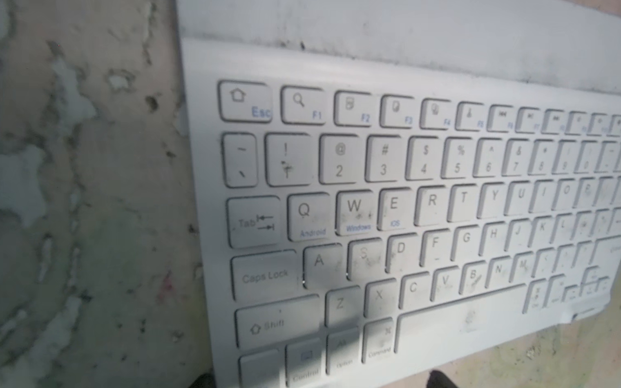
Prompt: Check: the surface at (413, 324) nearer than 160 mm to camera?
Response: Yes

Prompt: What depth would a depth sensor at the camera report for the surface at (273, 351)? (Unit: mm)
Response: 94 mm

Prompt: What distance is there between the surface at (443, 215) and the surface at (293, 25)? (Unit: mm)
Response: 83 mm

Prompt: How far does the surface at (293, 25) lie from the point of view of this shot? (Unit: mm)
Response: 80 mm

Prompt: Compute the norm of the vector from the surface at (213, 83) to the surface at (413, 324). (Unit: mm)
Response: 114 mm

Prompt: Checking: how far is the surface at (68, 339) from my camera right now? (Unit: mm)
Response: 77 mm

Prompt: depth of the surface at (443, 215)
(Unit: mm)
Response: 109 mm

